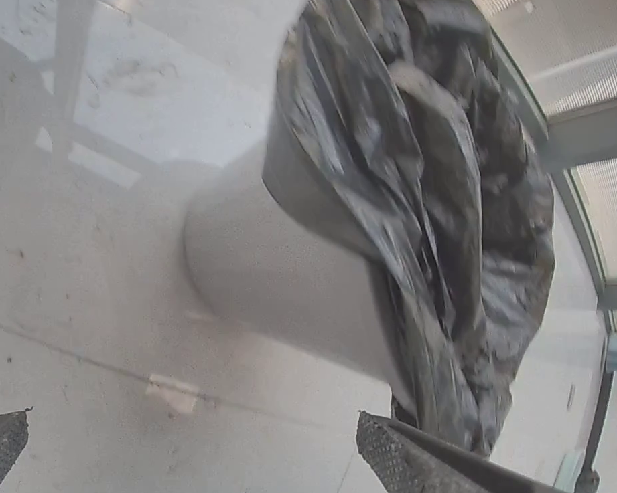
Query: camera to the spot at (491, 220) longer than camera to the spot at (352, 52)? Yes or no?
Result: Yes
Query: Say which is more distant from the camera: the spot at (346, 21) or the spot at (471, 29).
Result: The farther one is the spot at (471, 29).
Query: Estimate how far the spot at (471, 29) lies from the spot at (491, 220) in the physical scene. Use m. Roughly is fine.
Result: 0.14 m
